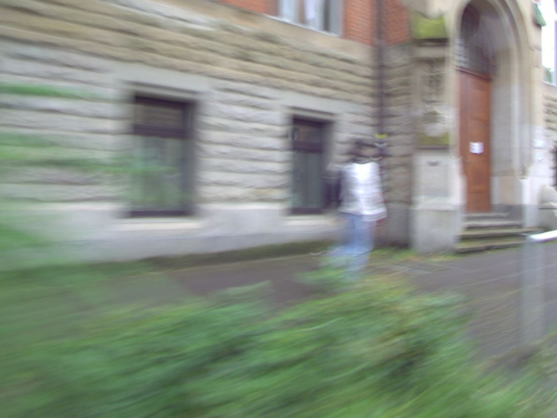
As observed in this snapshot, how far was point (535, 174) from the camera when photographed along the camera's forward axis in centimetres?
1099

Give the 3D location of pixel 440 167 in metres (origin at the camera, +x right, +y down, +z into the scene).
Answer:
(2.74, -0.67, 8.31)

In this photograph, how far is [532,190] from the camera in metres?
10.9

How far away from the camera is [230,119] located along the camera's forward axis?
743 cm

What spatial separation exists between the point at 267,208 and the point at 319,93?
2233mm

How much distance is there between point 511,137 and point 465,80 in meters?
1.75

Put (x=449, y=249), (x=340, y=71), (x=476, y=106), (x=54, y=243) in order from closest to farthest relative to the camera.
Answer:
(x=54, y=243) → (x=449, y=249) → (x=340, y=71) → (x=476, y=106)

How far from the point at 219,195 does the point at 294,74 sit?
239 centimetres

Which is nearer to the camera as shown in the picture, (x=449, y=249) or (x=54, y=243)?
(x=54, y=243)

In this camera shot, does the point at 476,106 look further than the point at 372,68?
Yes

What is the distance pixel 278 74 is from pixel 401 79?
2.57 metres

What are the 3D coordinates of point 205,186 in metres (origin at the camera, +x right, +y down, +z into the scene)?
(-1.06, -0.32, 7.23)

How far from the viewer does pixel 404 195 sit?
29.6 ft

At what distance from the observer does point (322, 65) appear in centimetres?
852

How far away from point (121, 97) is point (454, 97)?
6019 millimetres

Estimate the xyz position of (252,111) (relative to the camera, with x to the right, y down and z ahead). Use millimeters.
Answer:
(-411, -1460, 7638)

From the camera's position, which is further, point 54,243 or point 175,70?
point 175,70

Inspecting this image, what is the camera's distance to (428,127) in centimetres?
834

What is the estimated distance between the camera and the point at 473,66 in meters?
10.8

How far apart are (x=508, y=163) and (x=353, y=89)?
4540 mm

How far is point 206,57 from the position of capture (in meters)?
7.13

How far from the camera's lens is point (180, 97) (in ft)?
23.0

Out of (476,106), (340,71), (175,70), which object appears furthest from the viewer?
(476,106)
